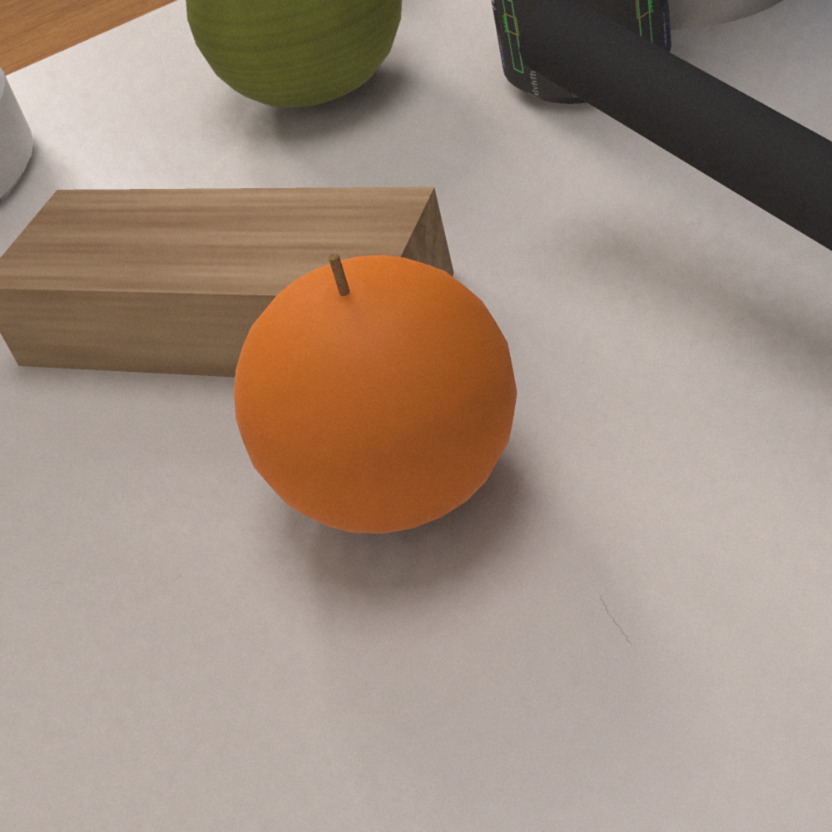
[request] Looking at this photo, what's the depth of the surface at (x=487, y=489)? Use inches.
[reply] Roughly 12.5 inches.
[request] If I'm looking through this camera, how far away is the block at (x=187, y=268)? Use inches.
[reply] About 14.2 inches.
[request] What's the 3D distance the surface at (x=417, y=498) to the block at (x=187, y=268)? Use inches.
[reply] Best guess: 4.8 inches.
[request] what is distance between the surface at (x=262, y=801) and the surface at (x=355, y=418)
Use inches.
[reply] Roughly 3.3 inches in a straight line.
